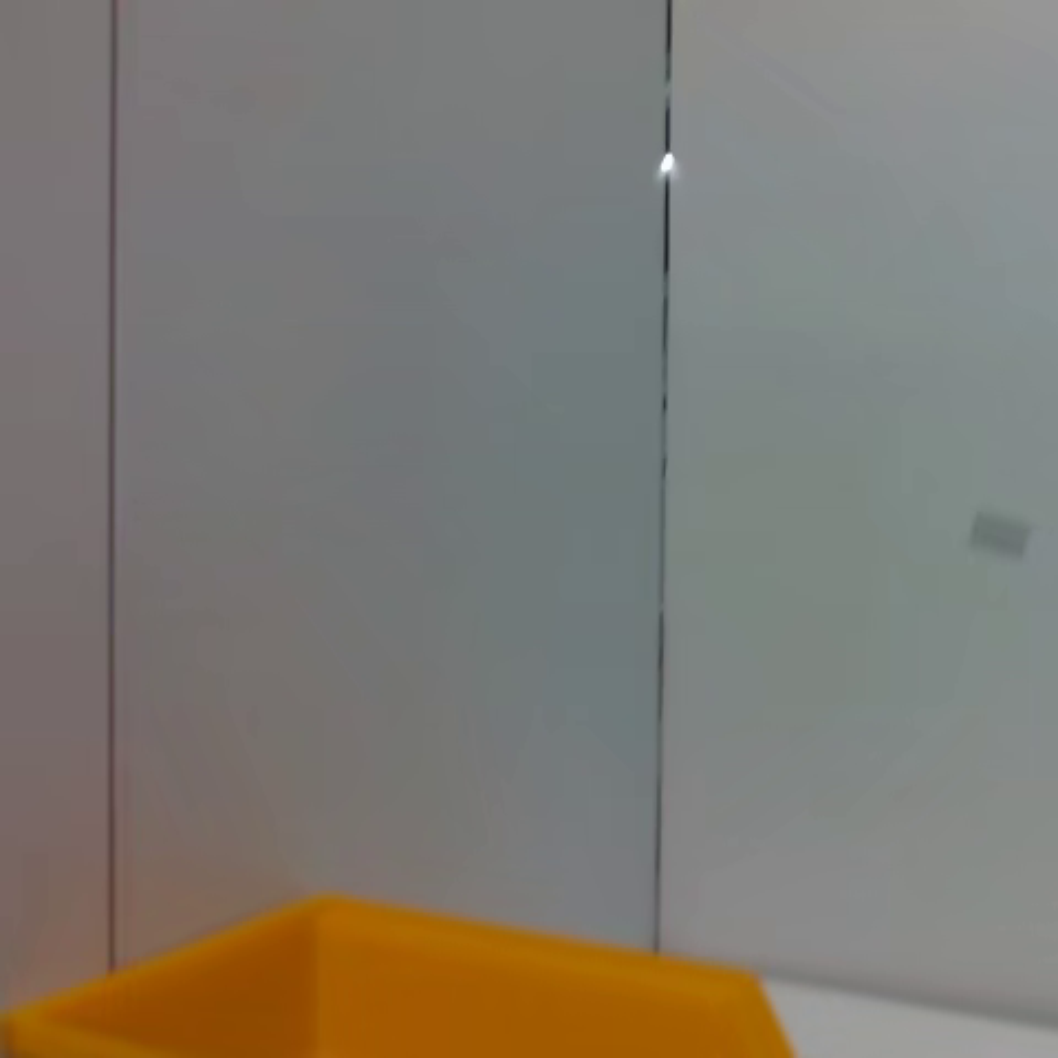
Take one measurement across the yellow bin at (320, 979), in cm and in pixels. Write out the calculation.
Physical size ≈ 20.5 cm
Opposite edges: (109, 977), (752, 977)
Size in pixels = 752 - 109 = 643 px
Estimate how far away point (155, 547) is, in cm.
44.8
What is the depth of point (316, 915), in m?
0.508
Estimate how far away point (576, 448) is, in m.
0.699
